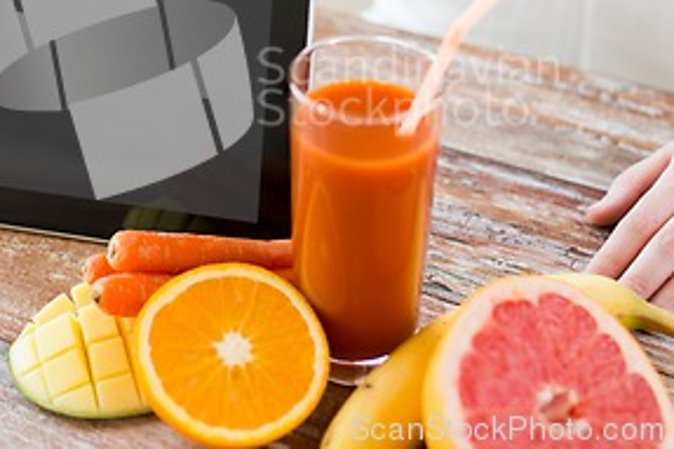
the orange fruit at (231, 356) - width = 7.7 cm
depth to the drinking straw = 69.1 cm
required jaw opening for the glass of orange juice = 6.0 cm
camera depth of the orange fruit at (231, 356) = 70.9 cm
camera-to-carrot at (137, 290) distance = 75.3 cm
